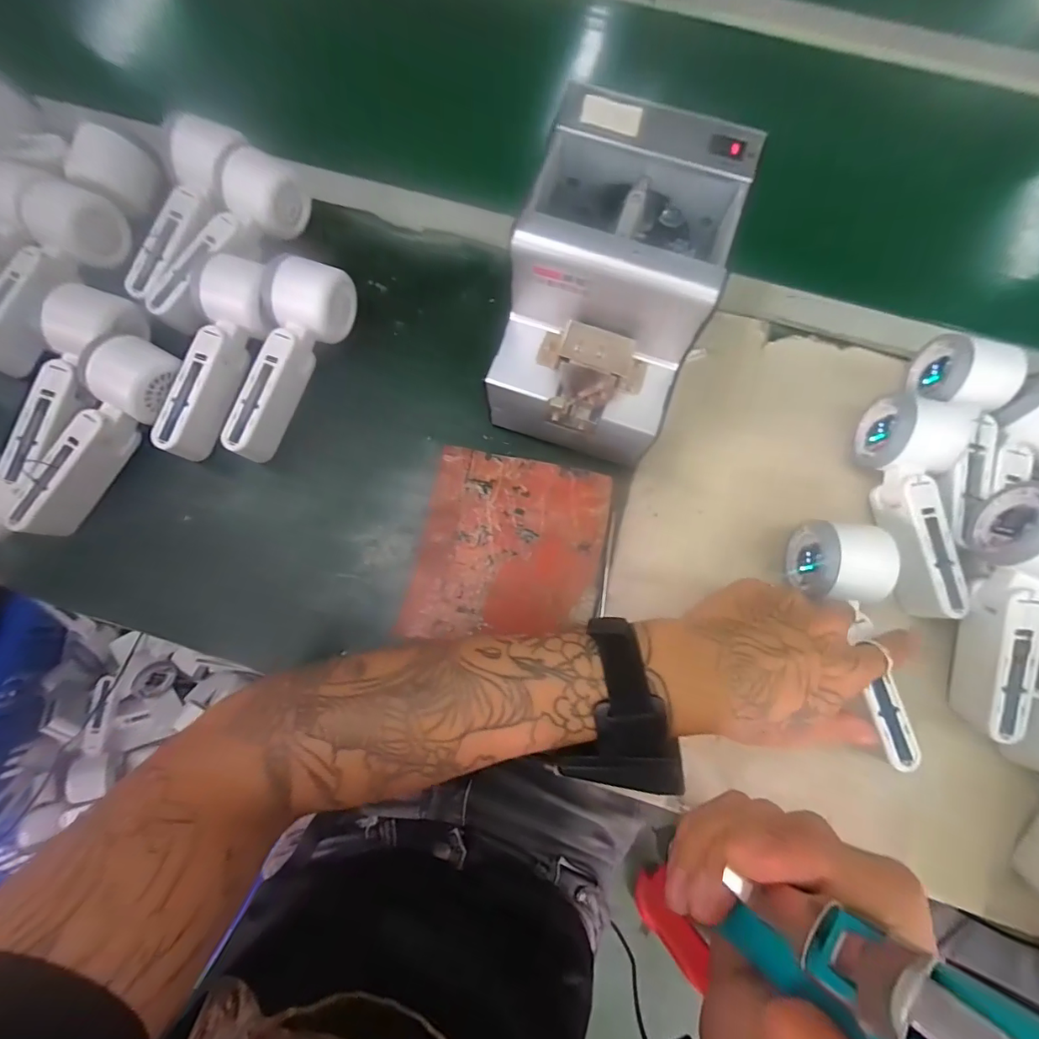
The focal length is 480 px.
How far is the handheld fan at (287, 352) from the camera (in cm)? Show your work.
Edge pixels: (324, 264), (260, 462)
Actual size ≈ 16.7 cm
Apparent size = sqrt((324 - 260)^2 + (462 - 264)^2) = 208 px
Depth = focal length * actual size / apparent size = 480 * 16.7 / 208 = 38.5 cm
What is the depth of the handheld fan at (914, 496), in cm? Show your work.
Edge pixels: (917, 396), (907, 614)
Actual size ≈ 16.4 cm
Apparent size = sqrt((917 - 907)^2 + (614 - 396)^2) = 218 px
Depth = focal length * actual size / apparent size = 480 * 16.4 / 218 = 36.1 cm
